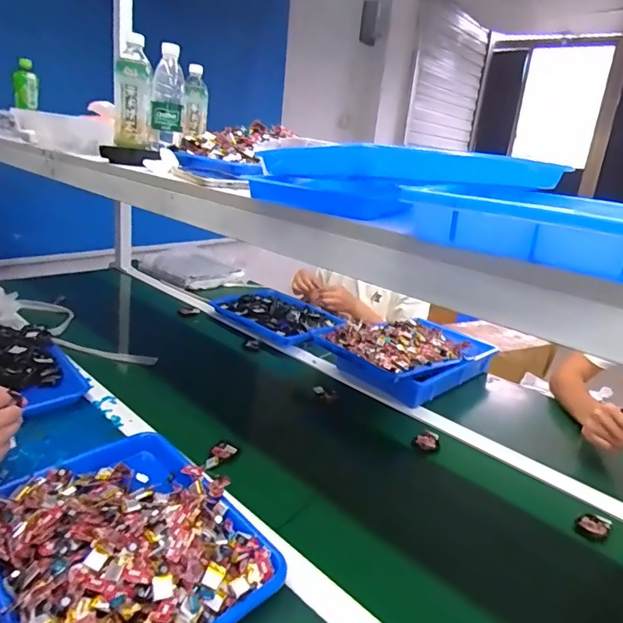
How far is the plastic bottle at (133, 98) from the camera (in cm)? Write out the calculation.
Edge pixels: (133, 32), (133, 148)
True size ≈ 20.1 cm
Size in pixels = 148 - 32 = 116 px
Focal length ≈ 470 px
Distance = focal length · true size / size in pixels = 470 · 20.1 / 116 = 81.4 cm
